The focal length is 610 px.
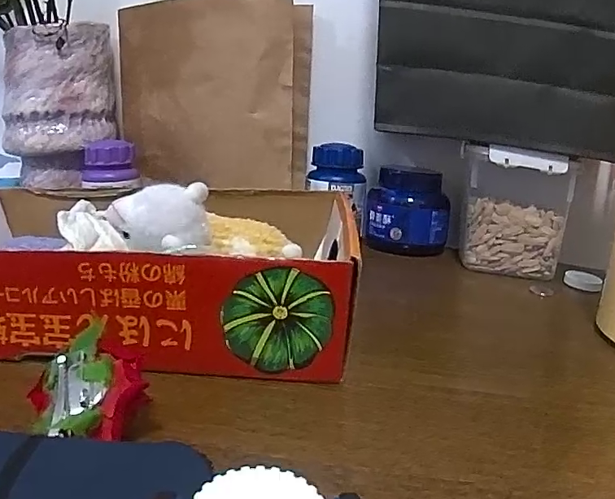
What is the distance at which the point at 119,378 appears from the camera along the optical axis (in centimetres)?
24.4

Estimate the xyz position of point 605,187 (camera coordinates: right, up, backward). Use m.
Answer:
(0.338, 0.083, -0.630)

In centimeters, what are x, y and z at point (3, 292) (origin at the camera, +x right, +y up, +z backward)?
(-17.1, -2.0, -31.2)

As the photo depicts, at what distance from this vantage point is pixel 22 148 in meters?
0.605

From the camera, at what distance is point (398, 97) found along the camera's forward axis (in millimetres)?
543

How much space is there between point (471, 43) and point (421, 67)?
0.172 feet

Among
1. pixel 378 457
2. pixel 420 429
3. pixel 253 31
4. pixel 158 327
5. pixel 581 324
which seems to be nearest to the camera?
pixel 378 457

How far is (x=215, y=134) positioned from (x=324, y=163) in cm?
11.6

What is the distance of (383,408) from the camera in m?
0.305

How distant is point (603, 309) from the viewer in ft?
1.437

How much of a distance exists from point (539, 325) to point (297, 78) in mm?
352

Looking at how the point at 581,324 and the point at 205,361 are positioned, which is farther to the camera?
the point at 581,324

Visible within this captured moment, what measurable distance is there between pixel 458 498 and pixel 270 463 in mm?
83

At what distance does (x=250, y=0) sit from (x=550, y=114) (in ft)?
1.029

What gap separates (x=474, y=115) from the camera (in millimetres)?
532

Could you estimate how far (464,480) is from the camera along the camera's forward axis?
0.246 m

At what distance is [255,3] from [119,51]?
6.78 inches

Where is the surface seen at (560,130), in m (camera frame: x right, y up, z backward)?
(0.232, 0.117, -0.517)

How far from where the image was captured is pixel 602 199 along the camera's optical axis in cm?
63.5

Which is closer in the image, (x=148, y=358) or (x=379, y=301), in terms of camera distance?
(x=148, y=358)

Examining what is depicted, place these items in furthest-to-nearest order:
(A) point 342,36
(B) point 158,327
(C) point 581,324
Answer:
(A) point 342,36 → (C) point 581,324 → (B) point 158,327

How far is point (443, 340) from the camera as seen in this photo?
0.402m

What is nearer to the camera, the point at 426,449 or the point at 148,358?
the point at 426,449
